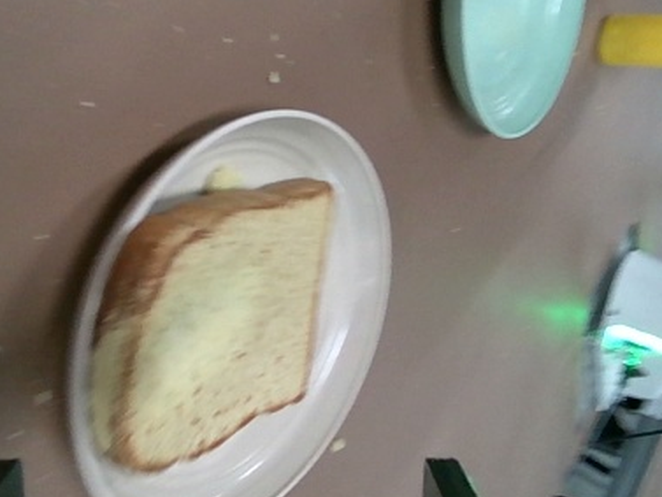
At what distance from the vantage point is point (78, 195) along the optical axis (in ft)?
0.821

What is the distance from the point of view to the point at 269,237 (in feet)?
0.981

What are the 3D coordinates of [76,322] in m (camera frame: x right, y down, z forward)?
(-0.101, 0.029, 0.263)

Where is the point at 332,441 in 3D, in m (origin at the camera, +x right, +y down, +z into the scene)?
(0.000, 0.122, 0.440)

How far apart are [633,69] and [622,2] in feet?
0.342

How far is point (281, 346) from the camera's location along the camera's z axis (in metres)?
0.330

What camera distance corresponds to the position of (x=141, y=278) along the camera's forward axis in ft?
0.780

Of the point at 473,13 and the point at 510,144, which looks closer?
the point at 473,13

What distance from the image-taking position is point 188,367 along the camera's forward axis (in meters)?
0.270

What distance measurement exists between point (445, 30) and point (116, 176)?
24.1 cm

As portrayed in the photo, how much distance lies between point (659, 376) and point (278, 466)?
0.687 metres

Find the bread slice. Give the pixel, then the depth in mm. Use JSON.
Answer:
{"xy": [209, 325], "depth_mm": 277}

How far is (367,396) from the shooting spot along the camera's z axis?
1.519ft

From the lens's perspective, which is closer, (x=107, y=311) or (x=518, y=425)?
(x=107, y=311)

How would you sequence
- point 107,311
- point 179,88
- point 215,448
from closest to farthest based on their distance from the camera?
point 107,311, point 179,88, point 215,448

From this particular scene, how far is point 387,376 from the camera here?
0.478m

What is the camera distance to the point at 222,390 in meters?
0.297

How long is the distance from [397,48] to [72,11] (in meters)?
0.216

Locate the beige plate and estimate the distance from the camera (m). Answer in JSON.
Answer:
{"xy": [360, 244], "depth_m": 0.388}
